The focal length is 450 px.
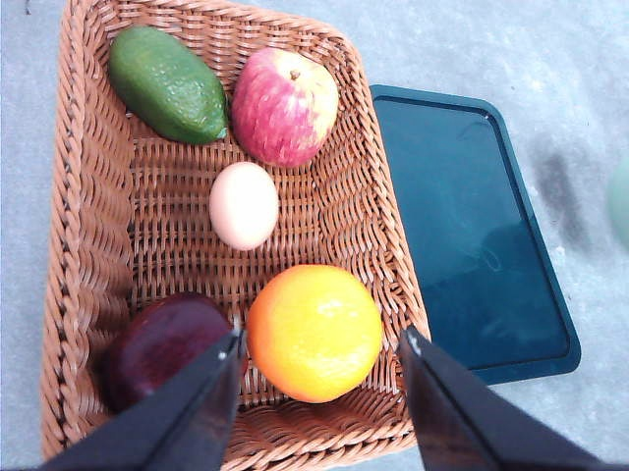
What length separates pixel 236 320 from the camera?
0.264 meters

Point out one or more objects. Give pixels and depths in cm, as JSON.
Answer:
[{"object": "green avocado", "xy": [166, 83], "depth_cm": 27.2}, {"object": "apple", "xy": [284, 106], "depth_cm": 27.7}, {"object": "egg", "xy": [245, 205], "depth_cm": 27.0}, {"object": "tray", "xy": [473, 244], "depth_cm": 38.7}, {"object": "basket", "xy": [93, 244], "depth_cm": 23.2}, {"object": "dark purple fruit", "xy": [162, 343], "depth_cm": 20.6}]

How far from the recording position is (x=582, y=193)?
0.471 metres

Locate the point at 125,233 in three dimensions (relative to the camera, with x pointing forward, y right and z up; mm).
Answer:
(272, -123, 1)

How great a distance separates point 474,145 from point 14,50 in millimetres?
384

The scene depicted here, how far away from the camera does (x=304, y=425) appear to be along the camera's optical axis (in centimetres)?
24.1

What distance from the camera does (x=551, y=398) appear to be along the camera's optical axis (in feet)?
1.169

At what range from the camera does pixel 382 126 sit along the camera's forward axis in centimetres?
40.2

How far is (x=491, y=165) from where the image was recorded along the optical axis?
0.435 metres

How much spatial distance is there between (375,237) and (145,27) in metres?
0.195

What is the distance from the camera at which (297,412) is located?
26.4 centimetres

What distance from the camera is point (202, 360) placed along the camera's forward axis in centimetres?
10.5

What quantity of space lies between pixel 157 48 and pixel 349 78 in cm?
13.4

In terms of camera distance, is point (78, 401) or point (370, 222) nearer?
point (78, 401)

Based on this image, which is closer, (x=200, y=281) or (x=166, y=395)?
(x=166, y=395)

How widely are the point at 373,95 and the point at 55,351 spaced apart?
1.050 ft

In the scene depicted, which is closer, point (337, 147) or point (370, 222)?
point (370, 222)

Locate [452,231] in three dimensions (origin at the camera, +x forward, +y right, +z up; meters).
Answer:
(0.384, 0.108, 0.003)
